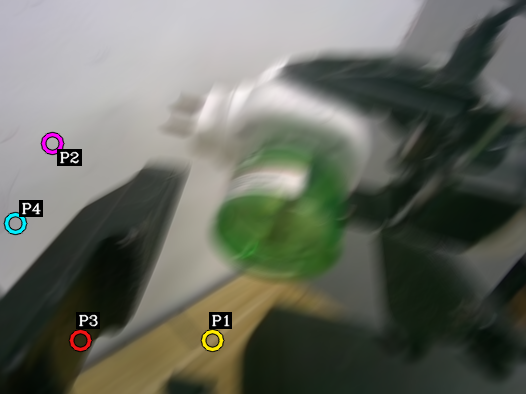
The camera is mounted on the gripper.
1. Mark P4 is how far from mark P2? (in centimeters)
6.3 cm.
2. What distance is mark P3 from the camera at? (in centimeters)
6.3 cm.
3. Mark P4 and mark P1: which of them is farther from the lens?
Mark P1.
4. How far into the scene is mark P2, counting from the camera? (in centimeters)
22.7 cm.
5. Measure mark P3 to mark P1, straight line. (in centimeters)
37.3 cm.
